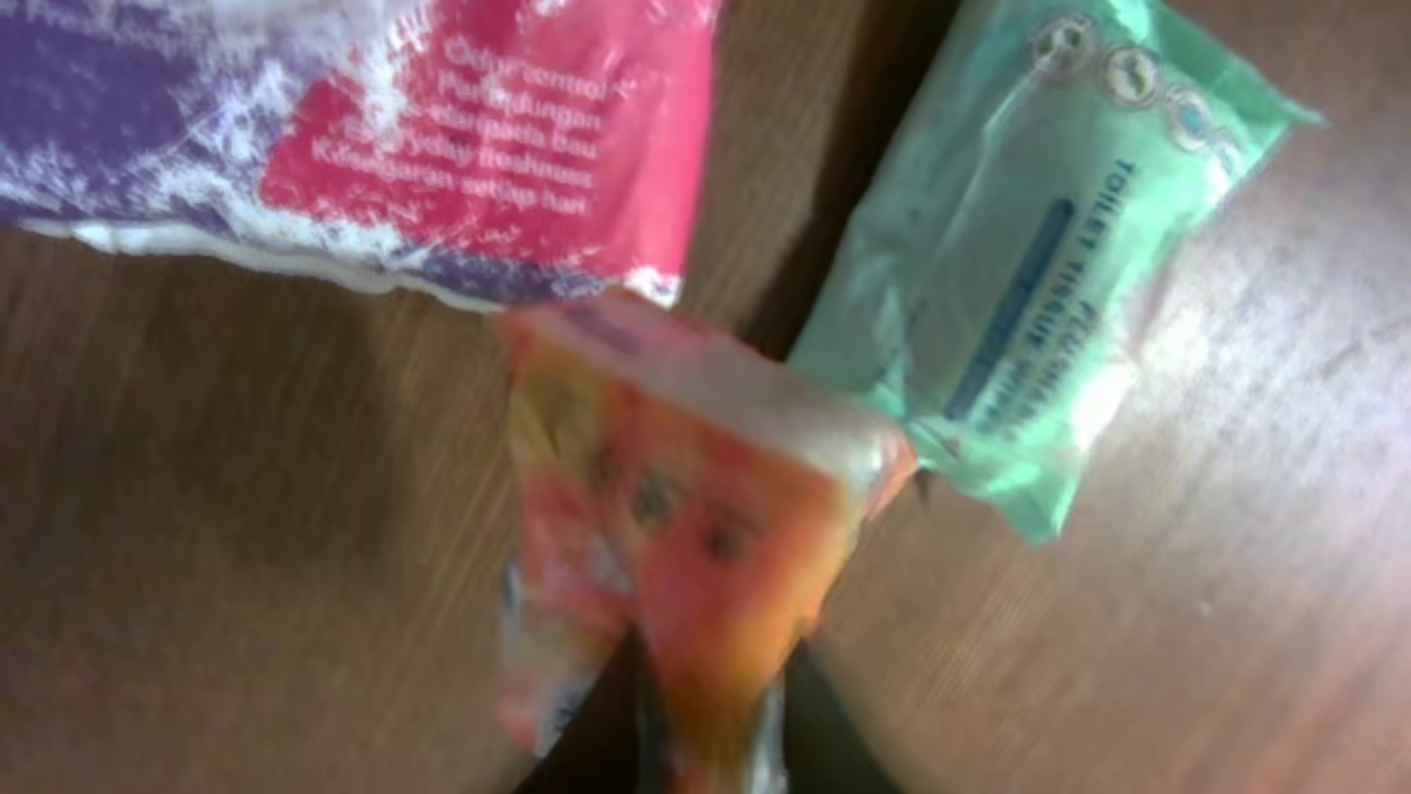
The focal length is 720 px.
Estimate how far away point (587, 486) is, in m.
0.090
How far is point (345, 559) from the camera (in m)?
0.172
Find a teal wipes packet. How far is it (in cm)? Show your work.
Position in the image: (1094, 122)
Opposite edges: (894, 144), (1152, 306)
Span in pixels = sqrt((1152 - 894)^2 + (306 - 144)^2) = 305 px
Physical span: about 6.3 cm
Depth = focal length * physical span / span in pixels = 720 * 6.3 / 305 = 14.9 cm
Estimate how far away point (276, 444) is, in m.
0.163
